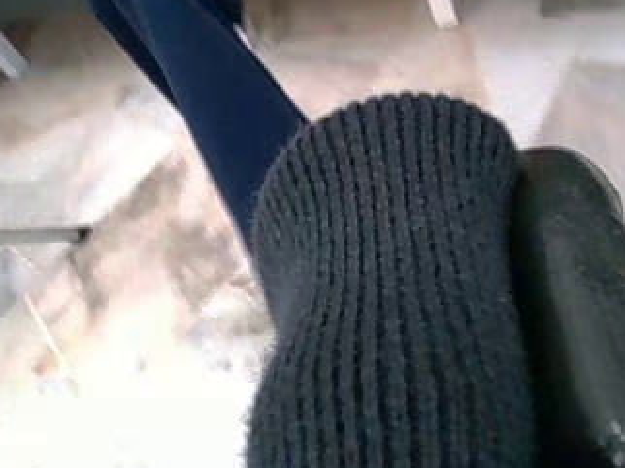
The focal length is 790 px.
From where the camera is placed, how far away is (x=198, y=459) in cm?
101.3

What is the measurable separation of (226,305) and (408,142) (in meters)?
1.07

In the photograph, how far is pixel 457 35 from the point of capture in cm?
128.2

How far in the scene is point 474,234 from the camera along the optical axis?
2.71 inches

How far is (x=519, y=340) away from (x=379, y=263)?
13 mm

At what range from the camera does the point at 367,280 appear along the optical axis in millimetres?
65

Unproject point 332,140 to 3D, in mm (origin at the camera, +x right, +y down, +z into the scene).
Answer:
(2, -9, 75)

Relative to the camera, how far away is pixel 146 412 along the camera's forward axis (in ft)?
3.55

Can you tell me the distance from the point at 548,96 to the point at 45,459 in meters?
0.86

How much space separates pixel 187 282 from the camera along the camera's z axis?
1.19 meters

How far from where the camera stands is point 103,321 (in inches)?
47.54

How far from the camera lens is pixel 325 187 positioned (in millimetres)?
73

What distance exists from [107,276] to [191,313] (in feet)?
0.62

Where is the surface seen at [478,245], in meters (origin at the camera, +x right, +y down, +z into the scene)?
(0.014, 0.001, 0.068)

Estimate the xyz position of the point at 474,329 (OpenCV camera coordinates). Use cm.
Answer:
(1.3, 0.7, 6.3)

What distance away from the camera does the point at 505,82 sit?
118.1 centimetres

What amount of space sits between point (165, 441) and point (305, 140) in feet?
3.35
